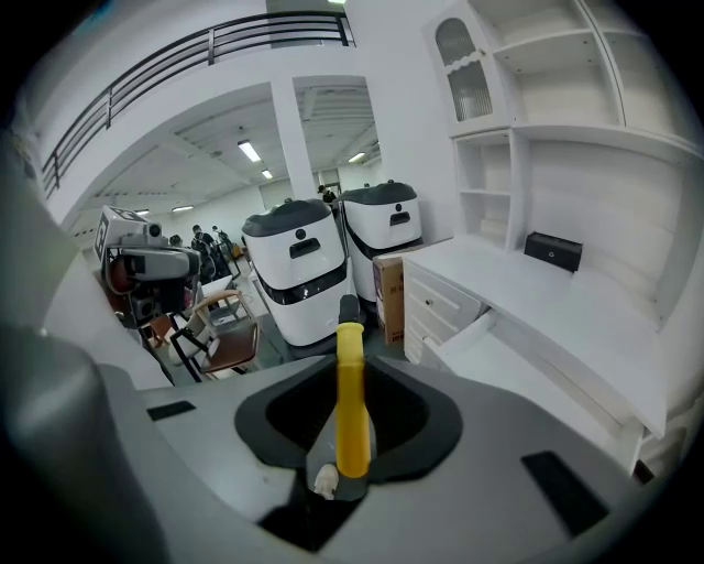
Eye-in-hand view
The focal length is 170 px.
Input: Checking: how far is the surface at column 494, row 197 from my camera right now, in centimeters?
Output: 65.4 cm
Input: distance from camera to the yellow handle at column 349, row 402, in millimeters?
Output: 97 mm
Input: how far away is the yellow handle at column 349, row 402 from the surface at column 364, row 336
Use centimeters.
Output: 119.5 cm
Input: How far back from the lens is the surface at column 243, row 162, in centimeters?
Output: 284.6 cm
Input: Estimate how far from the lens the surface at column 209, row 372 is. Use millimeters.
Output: 678 mm
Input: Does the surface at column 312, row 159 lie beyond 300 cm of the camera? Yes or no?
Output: Yes
